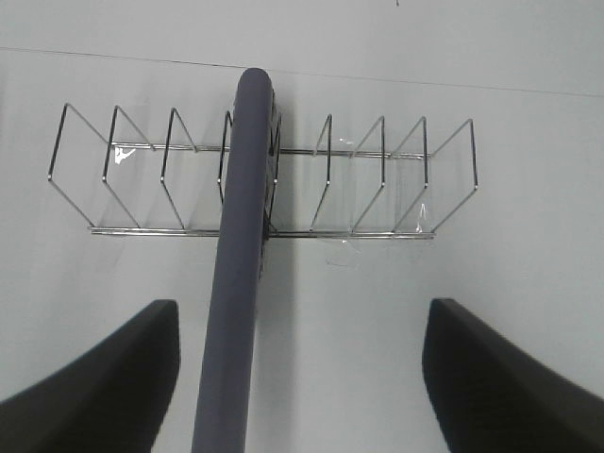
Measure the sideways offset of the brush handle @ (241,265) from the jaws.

3.4 centimeters to the left

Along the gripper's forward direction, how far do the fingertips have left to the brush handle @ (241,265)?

Roughly 15.4 centimeters

